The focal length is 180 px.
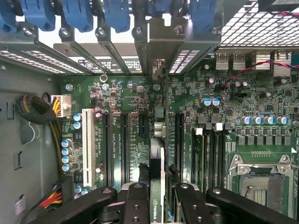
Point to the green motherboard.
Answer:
(135, 102)

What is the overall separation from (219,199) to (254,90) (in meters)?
0.16

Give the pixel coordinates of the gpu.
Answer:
[157, 163]

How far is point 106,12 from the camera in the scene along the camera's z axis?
0.09m

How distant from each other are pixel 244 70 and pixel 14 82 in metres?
0.21

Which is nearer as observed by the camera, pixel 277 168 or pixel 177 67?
pixel 177 67

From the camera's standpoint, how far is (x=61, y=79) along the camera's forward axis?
0.689ft

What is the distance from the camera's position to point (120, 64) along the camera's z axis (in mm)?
164

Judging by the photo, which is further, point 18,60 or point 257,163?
point 257,163

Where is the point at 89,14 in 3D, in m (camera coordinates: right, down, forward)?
(-0.030, -0.050, 0.091)

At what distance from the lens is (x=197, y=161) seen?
0.21 meters

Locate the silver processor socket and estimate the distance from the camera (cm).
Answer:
(261,182), 21.1 cm

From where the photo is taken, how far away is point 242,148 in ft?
0.69

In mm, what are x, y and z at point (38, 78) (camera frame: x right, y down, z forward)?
(-110, -35, 181)

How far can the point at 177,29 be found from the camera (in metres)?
0.10

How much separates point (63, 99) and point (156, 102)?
100 mm

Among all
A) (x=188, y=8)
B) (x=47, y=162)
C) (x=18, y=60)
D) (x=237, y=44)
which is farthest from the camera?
(x=47, y=162)

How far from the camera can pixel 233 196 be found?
0.309 feet

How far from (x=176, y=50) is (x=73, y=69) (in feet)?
0.36

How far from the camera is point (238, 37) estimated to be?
150 mm
